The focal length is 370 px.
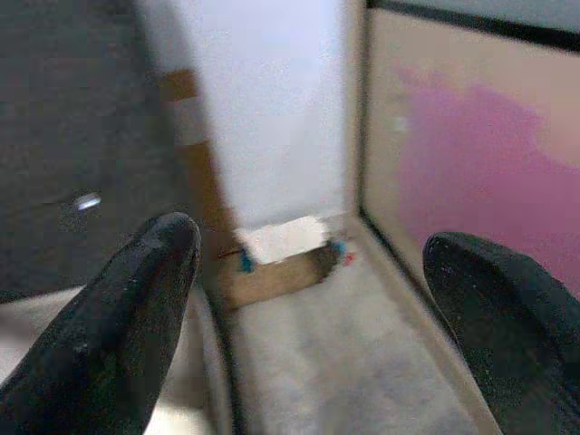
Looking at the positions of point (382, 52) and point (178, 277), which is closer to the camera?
point (178, 277)

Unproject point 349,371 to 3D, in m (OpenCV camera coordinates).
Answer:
(0.136, 0.370, 0.890)

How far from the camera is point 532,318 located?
0.205ft

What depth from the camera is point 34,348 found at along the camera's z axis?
57mm

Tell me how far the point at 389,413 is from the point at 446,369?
17.0cm

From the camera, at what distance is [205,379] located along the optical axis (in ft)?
1.843

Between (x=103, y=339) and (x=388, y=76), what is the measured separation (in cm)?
86.0

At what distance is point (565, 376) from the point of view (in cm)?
5.7

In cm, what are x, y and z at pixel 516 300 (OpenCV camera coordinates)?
(4.0, 1.5, 6.6)

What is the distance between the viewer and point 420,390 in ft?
2.757

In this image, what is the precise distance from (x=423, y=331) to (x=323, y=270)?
0.319 meters

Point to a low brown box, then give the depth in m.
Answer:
(274,279), 1.039 m

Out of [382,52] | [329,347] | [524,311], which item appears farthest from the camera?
[329,347]

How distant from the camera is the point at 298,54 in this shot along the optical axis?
0.912 m

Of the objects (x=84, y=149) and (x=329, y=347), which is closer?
(x=84, y=149)

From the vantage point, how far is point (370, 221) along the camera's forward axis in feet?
3.662

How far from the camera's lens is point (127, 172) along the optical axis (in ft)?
1.776

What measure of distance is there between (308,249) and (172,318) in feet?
3.271
